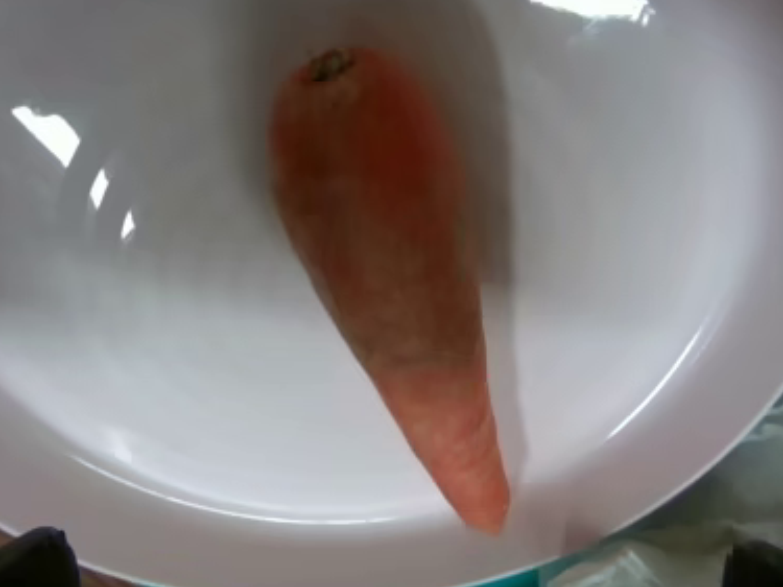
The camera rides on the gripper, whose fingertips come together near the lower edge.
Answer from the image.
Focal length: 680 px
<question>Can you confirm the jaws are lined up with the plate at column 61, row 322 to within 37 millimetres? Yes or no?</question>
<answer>No.</answer>
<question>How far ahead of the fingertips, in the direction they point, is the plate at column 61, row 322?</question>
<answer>Approximately 0.054 metres.</answer>
